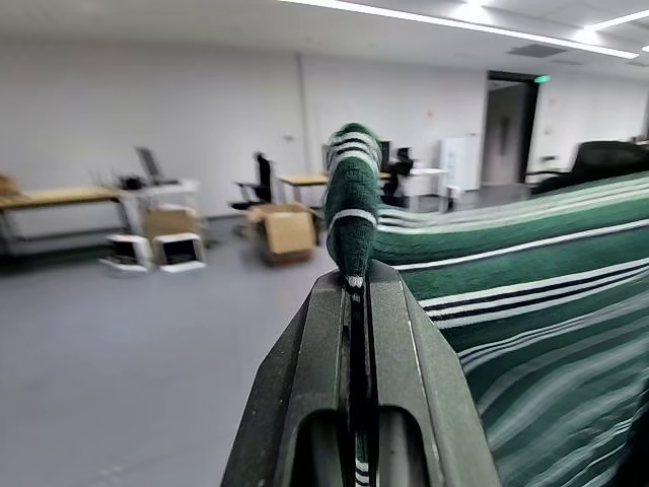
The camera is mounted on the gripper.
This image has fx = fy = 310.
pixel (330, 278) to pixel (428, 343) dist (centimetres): 3.0
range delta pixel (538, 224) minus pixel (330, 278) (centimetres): 6.2
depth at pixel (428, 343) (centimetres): 6.3
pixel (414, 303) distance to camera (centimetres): 7.2
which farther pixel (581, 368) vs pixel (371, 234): pixel (581, 368)
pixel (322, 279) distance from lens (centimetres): 8.2
